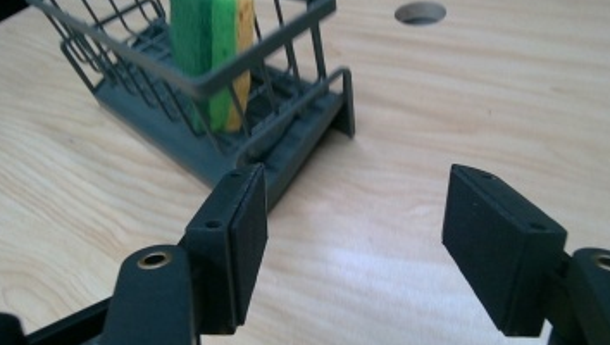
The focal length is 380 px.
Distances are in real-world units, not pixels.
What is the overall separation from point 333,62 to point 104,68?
0.626 ft

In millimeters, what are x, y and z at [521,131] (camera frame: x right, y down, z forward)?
(144, -27, 242)

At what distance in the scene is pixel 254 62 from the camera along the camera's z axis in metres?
0.169

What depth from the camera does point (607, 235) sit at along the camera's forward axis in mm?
185

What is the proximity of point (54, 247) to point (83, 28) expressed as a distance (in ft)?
0.461

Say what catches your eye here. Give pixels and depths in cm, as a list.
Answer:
- sponge (211,31): 17.7 cm

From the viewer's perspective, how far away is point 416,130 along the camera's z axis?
260mm

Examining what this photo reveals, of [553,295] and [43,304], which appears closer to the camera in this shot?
[553,295]

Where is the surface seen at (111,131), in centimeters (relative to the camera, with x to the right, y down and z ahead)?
(-16.3, -3.4, 32.5)

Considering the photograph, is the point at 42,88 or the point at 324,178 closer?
the point at 324,178

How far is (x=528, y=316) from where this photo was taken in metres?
0.073

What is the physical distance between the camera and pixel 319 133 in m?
0.236

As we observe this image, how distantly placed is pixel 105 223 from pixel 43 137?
141mm

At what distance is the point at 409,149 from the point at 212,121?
0.127m

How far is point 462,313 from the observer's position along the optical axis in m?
0.175

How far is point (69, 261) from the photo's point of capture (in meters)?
0.242

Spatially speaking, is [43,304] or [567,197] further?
[43,304]

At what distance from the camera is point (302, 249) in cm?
21.5
